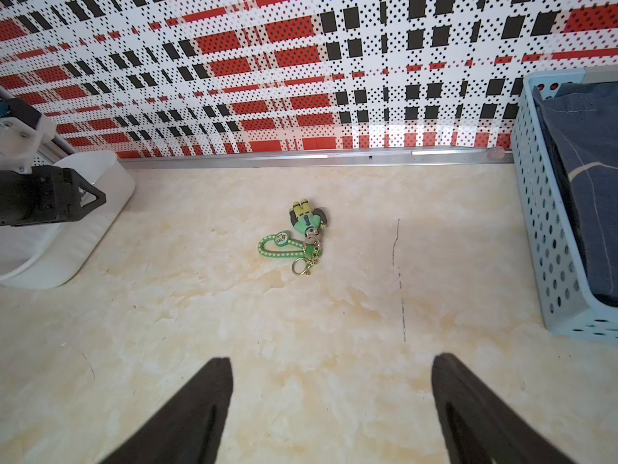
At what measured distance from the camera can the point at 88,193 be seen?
1.419ft

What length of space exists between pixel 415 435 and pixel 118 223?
1.797ft

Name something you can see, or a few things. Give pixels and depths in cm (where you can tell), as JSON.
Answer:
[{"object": "blue basket", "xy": [537, 248], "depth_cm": 25.8}, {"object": "green key ring", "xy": [308, 223]}]

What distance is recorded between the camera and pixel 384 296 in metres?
0.295

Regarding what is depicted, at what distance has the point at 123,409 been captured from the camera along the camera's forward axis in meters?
0.307

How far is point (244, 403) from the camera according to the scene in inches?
10.78

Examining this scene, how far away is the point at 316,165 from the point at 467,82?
25.0 cm

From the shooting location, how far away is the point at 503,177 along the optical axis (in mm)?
337

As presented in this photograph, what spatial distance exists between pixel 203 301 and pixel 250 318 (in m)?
0.076

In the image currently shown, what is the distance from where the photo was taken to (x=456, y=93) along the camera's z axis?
1.187 ft

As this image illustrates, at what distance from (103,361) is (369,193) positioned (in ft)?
1.329

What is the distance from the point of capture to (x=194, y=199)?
18.97 inches

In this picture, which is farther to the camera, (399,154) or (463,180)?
(399,154)

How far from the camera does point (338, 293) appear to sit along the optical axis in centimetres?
31.2

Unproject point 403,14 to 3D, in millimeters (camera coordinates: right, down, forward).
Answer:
(117, -249, 308)

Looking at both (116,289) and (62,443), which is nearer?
(62,443)

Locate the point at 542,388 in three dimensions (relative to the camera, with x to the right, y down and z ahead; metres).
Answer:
(0.205, 0.127, 0.213)
